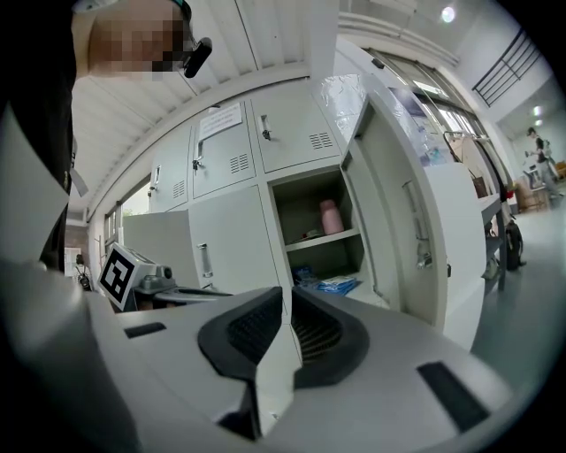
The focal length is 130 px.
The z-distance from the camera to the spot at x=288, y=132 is 42.0cm.
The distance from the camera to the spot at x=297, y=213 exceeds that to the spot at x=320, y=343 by 68.0cm.
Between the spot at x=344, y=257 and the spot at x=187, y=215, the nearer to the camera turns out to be the spot at x=187, y=215.
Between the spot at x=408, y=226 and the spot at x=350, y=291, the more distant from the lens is the spot at x=350, y=291.
